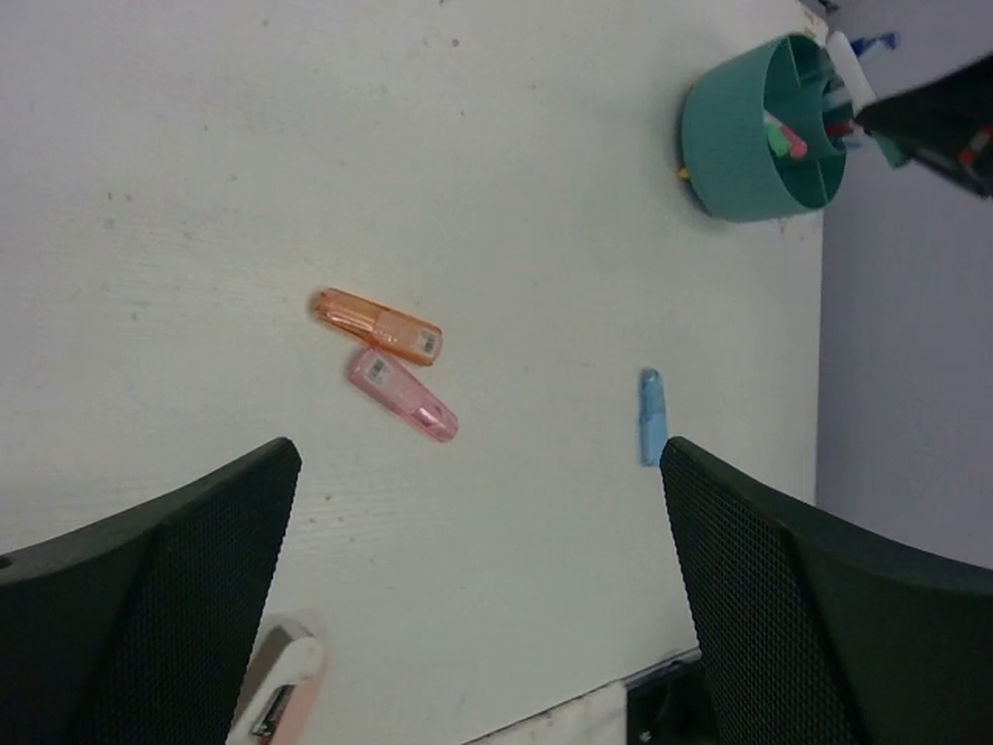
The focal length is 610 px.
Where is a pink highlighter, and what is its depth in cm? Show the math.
Location: (377, 371)
Edges: (393, 412), (417, 380)
Span in the image = sqrt((417 - 393)^2 + (412 - 380)^2) = 40 px
Actual span: about 2.5 cm
Depth = focal length * actual span / span in the image = 610 * 2.5 / 40 = 38.1 cm
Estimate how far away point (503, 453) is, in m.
0.443
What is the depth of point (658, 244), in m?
0.543
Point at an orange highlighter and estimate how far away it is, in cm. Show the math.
Location: (388, 329)
Edges: (316, 301), (440, 350)
Span in the image = sqrt((440 - 316)^2 + (350 - 301)^2) = 133 px
Actual span: about 8.3 cm
Depth = focal length * actual span / span in the image = 610 * 8.3 / 133 = 38.1 cm
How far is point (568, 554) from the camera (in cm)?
48.5
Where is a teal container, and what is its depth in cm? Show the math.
Location: (742, 185)
Edges: (732, 59), (800, 212)
Span in the image = sqrt((800 - 732)^2 + (212 - 59)^2) = 167 px
Actual span: about 14.1 cm
Depth = focal length * actual span / span in the image = 610 * 14.1 / 167 = 51.5 cm
